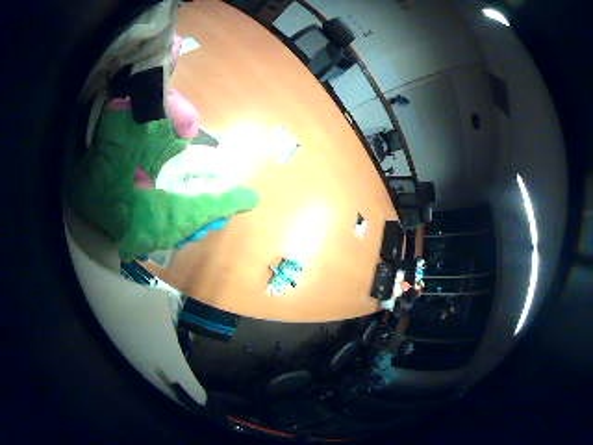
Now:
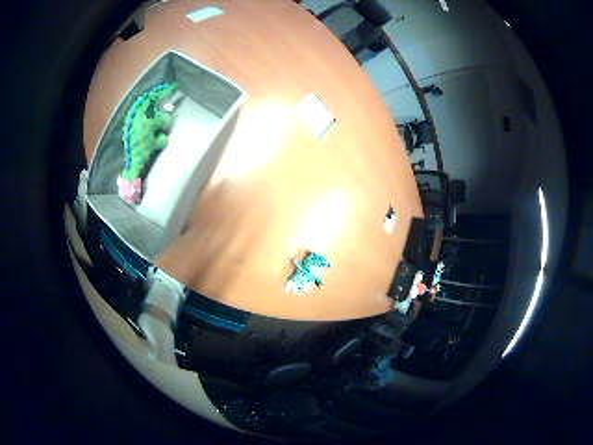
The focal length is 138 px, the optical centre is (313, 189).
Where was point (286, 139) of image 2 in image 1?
[257, 167]
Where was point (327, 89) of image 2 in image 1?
[292, 118]
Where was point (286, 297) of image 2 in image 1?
[268, 299]
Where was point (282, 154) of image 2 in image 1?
[255, 179]
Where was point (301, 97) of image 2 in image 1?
[269, 128]
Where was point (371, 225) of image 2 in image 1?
[342, 232]
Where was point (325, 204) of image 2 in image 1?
[294, 217]
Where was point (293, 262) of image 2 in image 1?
[271, 268]
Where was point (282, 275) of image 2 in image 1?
[263, 279]
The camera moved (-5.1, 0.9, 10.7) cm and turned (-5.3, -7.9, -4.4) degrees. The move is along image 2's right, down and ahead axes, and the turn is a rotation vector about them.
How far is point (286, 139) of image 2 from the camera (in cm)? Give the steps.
Same point in image 1: (257, 167)
Lens distortion: small
Without the rotation = (257, 167) rotated by (5.3, 7.9, 4.4) degrees = (279, 151)
Parallax in y = 151 - 139 = 12 px
Pixels from centre = 151 - 189 = -38 px
Depth = (focal length * move down - pixels from centre * move ahead) / parallax = (138 * 0.9 - (-38) * 10.7) / 12 = (124.2 - (-406.6)) / 12 = 530.8 / 12 = 44.2 cm
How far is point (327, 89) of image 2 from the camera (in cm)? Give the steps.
Same point in image 1: (292, 118)
Lens distortion: too large to triangulate
Depth by eye: about 55.4 cm
